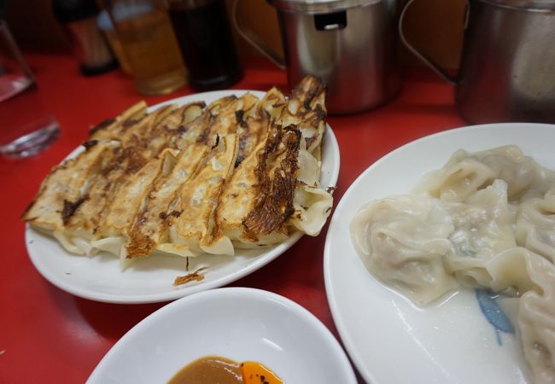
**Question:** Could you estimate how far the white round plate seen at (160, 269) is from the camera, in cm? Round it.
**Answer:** Looks like 35 cm.

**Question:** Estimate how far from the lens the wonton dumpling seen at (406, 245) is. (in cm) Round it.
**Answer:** 33 cm from the camera.

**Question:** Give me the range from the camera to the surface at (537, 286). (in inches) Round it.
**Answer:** Roughly 12 in.

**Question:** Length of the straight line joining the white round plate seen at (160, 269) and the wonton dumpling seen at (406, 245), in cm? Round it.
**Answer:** ~16 cm

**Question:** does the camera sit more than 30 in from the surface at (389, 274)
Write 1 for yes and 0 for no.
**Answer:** 0

